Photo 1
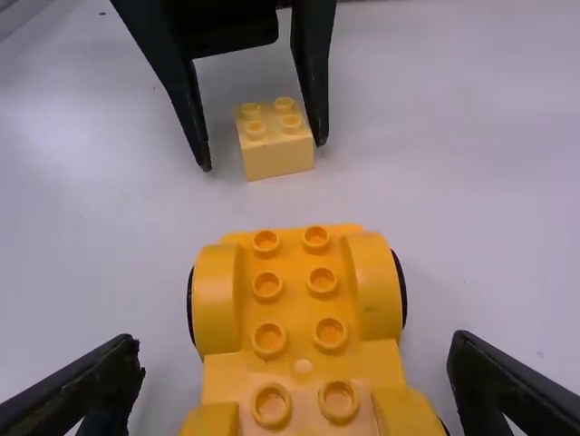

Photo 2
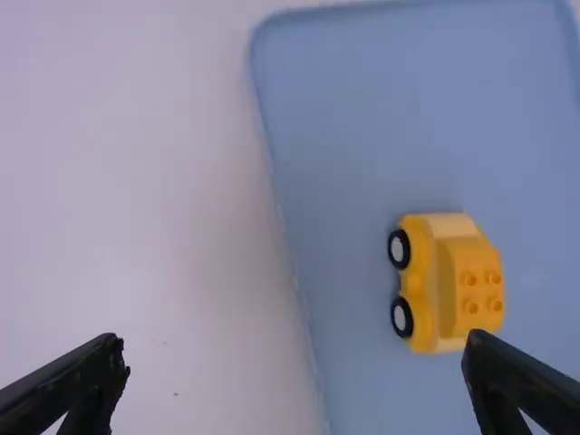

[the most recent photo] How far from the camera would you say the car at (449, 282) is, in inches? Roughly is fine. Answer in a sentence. The distance from the camera to the car at (449, 282) is 8in.
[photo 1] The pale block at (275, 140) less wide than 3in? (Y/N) Y
